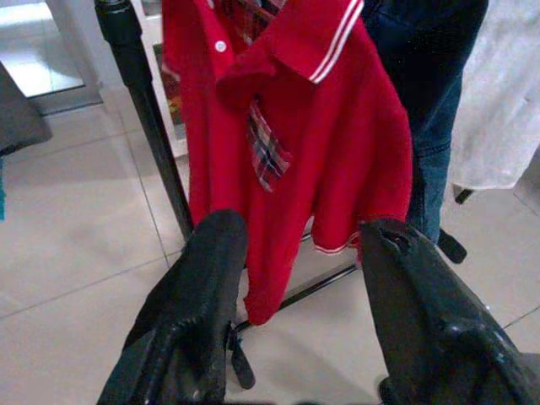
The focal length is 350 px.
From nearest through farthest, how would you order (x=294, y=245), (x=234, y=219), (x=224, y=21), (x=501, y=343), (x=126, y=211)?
(x=501, y=343)
(x=234, y=219)
(x=224, y=21)
(x=294, y=245)
(x=126, y=211)

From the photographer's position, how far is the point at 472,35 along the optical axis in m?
0.23

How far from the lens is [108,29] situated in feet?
0.88

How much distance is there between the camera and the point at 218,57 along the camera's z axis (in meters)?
0.34

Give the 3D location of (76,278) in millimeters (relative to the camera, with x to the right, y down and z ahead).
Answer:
(-488, 184, 837)

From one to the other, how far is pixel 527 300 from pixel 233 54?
0.93 m

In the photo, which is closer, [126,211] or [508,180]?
[508,180]

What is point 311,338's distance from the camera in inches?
30.81

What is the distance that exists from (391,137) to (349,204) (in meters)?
0.09

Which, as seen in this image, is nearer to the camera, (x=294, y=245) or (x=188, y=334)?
(x=188, y=334)

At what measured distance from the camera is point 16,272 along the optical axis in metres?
0.84

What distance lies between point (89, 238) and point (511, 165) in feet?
3.30

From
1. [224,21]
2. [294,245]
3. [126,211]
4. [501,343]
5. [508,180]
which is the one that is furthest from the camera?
[126,211]

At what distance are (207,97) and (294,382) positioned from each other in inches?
24.42

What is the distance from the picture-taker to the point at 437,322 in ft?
0.20

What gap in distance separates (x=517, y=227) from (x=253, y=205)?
2.898ft

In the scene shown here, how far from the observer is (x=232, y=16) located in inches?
12.63

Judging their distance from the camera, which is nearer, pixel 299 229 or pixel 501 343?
pixel 501 343

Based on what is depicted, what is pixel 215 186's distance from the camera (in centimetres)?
48.0

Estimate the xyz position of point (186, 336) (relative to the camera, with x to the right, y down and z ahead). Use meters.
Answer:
(-0.015, 0.023, 0.060)

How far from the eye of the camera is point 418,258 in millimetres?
71

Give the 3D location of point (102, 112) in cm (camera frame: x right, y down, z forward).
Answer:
(-58.6, -31.3, 115.6)

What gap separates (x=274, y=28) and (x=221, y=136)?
185mm
